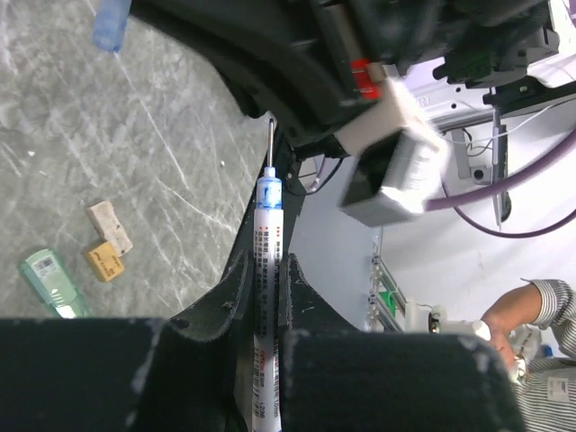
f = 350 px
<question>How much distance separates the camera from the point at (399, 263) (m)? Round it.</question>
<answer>About 1.52 m.</answer>
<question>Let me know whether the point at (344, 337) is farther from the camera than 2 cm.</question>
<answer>Yes.</answer>
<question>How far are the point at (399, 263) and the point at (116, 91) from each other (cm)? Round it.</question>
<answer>About 137 cm.</answer>
